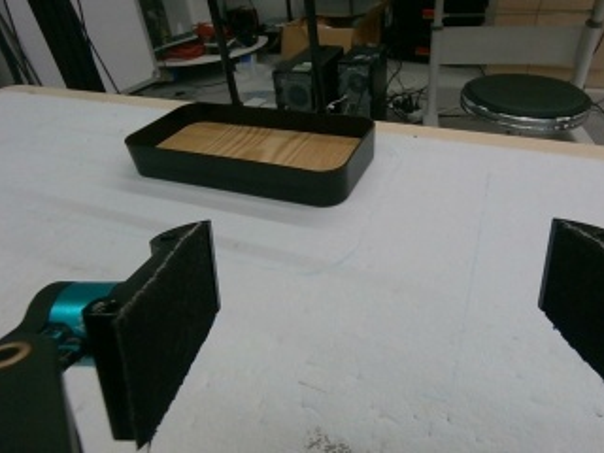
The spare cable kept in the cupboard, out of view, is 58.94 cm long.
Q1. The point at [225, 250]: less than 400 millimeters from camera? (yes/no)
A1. yes

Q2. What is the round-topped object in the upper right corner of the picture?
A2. A stool with a dark seat

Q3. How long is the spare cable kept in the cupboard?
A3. 58.94 cm

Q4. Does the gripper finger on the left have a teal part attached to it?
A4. Yes, a shiny teal part

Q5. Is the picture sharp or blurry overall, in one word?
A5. Blurry

